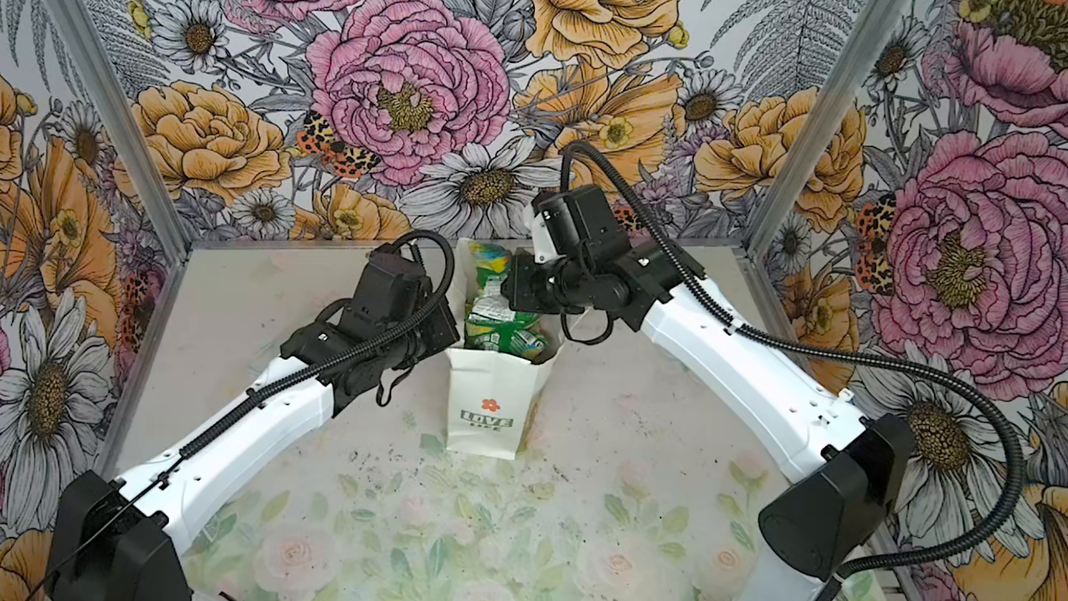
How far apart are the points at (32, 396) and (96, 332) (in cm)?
17.4
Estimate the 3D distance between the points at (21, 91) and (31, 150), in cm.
7.7
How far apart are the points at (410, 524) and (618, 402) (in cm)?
39.3
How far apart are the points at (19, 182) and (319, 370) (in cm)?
57.5
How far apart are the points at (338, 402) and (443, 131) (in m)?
0.652
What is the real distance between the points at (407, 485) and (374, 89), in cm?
64.3
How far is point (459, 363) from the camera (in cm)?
76.4
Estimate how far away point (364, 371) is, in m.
0.576
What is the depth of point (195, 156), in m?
1.115
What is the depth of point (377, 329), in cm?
60.5
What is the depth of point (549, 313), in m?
0.713
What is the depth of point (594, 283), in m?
0.580
